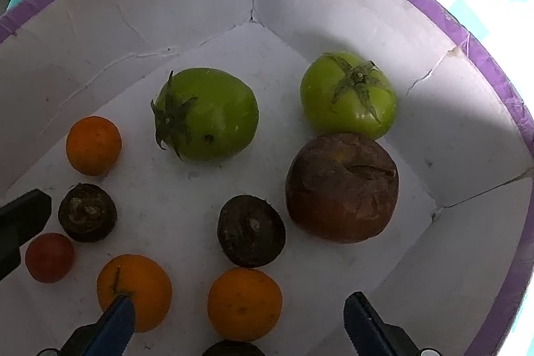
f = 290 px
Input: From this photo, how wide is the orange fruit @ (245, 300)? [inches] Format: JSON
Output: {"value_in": 1.7}
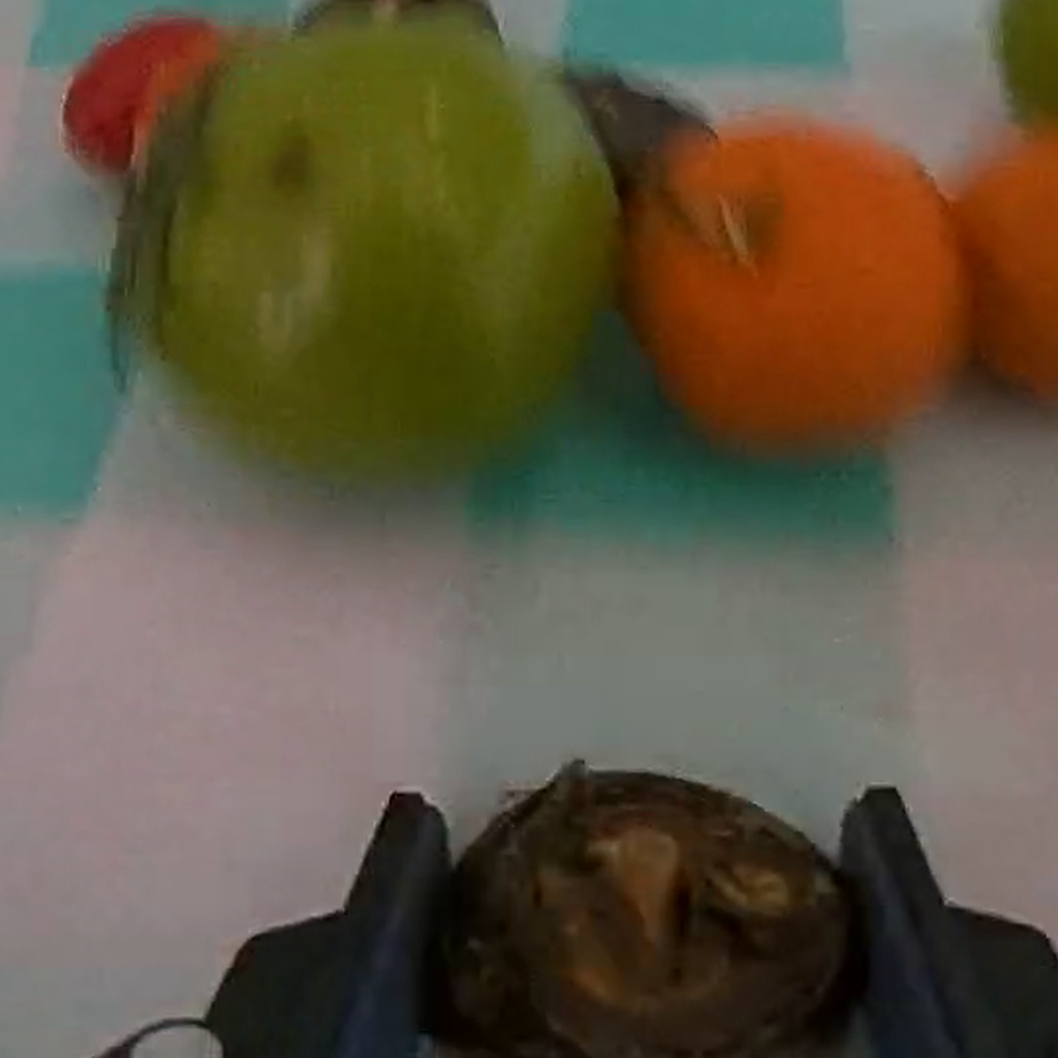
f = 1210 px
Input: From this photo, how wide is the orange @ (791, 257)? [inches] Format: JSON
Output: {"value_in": 1.7}
